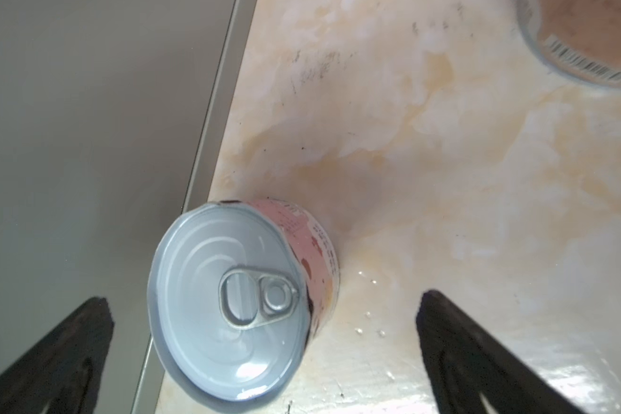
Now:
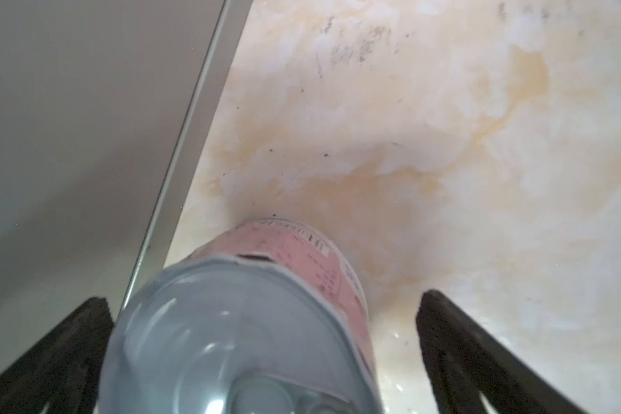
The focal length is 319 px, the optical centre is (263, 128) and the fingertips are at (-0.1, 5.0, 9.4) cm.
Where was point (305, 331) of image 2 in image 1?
[266, 237]
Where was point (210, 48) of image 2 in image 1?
[216, 83]
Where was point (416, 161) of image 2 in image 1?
[365, 144]
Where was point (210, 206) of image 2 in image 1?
[226, 196]
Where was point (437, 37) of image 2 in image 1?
[372, 53]
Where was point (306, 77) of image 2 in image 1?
[285, 95]
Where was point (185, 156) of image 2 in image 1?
[204, 162]
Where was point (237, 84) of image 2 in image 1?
[238, 107]
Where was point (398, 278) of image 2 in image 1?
[361, 232]
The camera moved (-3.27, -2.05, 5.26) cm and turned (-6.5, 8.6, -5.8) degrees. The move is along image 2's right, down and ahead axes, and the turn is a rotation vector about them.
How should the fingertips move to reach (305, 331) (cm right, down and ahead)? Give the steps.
In image 1: (266, 237)
Lens distortion: small
Corrected for the turn = (266, 237) rotated by (6.5, -8.6, 5.8) degrees = (209, 196)
Parallax in y = 196 - 331 = -135 px
Pixels from centre = 196 - 128 = 68 px
Depth = (focal length * move down - pixels from centre * move ahead) / parallax = (319 * (-2.05) - 68 * 5.26) / (-135) = (-653.95 - 357.68) / (-135) = -1011.63 / (-135) = 7.5 cm
Right of the camera ≈ 1.0 cm
Down from the camera ≈ 4.5 cm
From the fingertips = (right, down, depth) - fingertips = (1.0, 4.5, 7.5) - (-0.1, 5.0, 9.4) = (1.1, -0.5, -1.9) cm
Would closing now pinch that exact spot? maybe
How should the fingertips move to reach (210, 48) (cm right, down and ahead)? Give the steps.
In image 1: (216, 83)
Lens distortion: small
Corrected for the turn = (216, 83) rotated by (6.5, -8.6, 5.8) degrees = (171, 36)
Parallax in x = 171 - 210 = -39 px
Pixels from centre = 171 - 263 = -92 px
Depth = (focal length * move right - pixels from centre * move ahead) / parallax = (319 * (-3.27) - (-92) * 5.26) / (-39) = (-1043.13 - (-483.92)) / (-39) = -559.21 / (-39) = 14.3 cm
Right of the camera ≈ -2.3 cm
Down from the camera ≈ -3.3 cm
From the fingertips = (right, down, depth) - fingertips = (-2.3, -3.3, 14.3) - (-0.1, 5.0, 9.4) = (-2.2, -8.3, 4.9) cm
Would closing now pinch that exact spot? no
